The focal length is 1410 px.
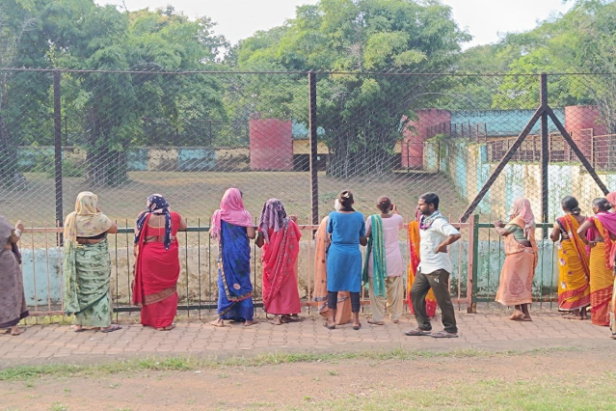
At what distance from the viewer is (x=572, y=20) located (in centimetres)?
5837

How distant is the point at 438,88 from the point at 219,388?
23.0m

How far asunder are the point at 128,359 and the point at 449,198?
27399 millimetres

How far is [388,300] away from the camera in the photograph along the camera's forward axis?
49.0 feet

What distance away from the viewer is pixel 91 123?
797 inches

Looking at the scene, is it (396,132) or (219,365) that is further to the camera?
(396,132)

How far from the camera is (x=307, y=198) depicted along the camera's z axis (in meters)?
30.2

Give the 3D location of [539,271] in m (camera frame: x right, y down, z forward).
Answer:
(2.83, 0.81, 17.25)

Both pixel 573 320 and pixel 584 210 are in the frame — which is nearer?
pixel 573 320

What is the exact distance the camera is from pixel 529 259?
15.1 meters

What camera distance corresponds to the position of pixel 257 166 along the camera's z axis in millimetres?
21500

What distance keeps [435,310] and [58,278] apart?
428cm

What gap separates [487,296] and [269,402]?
7004mm

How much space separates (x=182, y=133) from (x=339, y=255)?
6.09 metres

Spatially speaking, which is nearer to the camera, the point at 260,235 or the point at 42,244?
the point at 260,235

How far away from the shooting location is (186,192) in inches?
878

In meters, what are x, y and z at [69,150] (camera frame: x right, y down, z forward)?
(-2.98, -0.68, 17.64)

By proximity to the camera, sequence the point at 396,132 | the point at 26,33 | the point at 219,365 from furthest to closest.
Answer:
the point at 26,33 → the point at 396,132 → the point at 219,365

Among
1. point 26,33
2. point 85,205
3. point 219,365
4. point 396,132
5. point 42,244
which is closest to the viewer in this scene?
point 219,365

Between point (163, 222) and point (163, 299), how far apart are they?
2.56 feet

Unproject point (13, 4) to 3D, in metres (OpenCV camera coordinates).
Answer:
(-8.10, -5.54, 38.91)

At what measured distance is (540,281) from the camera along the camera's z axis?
17.3 meters

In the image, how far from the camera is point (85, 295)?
13922mm
